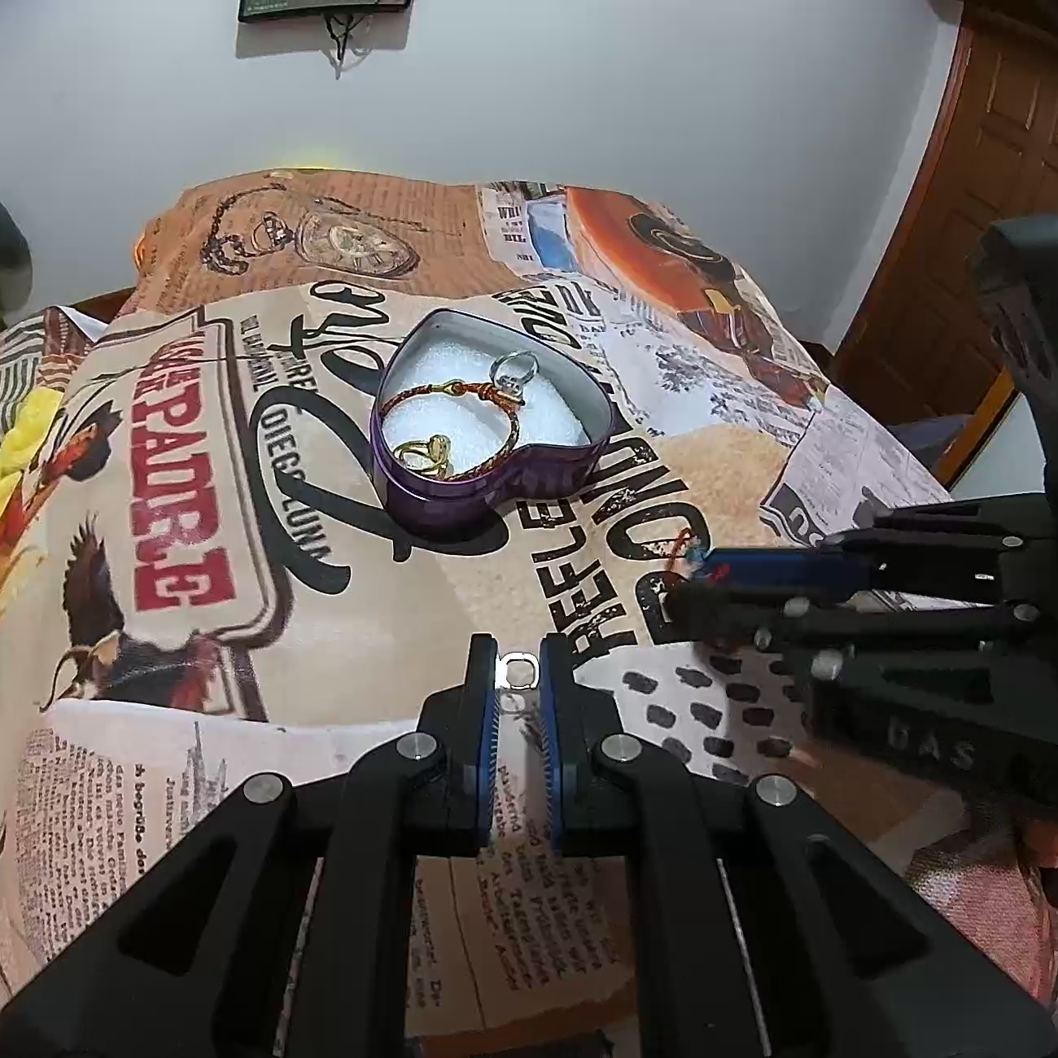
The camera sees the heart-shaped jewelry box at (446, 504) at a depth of 185mm.
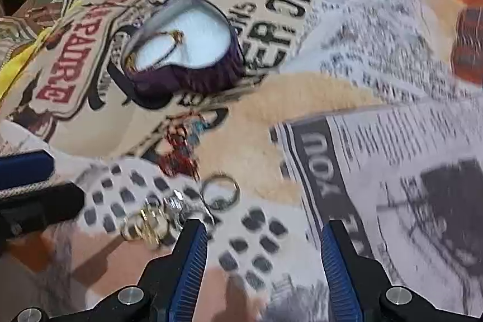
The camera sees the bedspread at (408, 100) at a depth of 245mm.
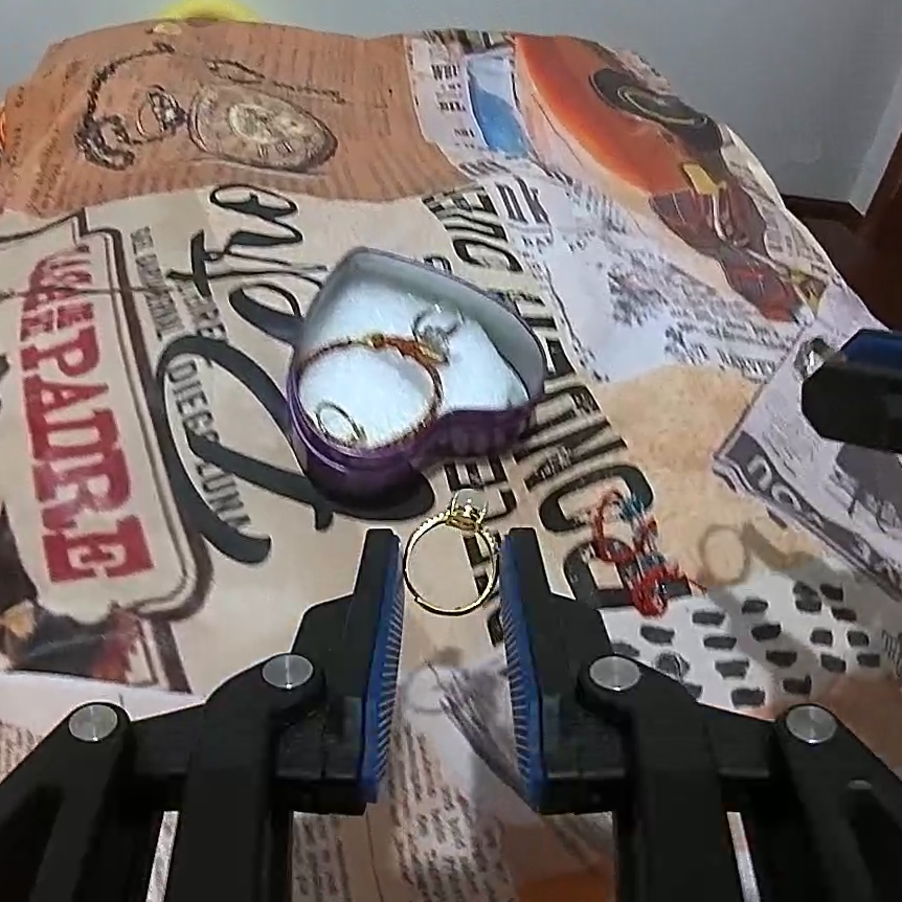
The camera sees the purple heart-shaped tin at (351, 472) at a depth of 231mm.
